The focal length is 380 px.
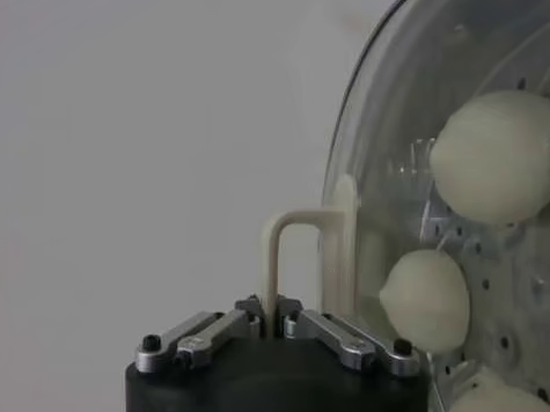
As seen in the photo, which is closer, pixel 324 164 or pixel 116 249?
pixel 116 249

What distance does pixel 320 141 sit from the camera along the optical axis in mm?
538

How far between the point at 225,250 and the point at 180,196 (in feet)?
0.310

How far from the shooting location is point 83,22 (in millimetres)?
484

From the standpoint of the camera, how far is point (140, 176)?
49.0 centimetres

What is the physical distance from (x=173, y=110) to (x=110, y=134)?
0.286 feet

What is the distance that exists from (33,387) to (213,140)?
1.291 feet

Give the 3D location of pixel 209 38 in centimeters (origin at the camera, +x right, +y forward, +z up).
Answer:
(-8.9, 50.7, 22.4)

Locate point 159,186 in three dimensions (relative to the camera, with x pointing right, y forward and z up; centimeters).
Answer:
(-15.4, 49.7, 2.5)

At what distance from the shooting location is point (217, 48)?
507 millimetres

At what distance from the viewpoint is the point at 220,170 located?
51.6 cm

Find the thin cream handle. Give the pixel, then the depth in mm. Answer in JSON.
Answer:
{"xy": [299, 255], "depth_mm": 520}

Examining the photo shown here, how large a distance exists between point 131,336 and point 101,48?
14.92 inches

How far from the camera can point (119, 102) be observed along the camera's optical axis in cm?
48.6

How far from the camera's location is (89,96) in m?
0.481

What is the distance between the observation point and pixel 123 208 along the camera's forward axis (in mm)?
486
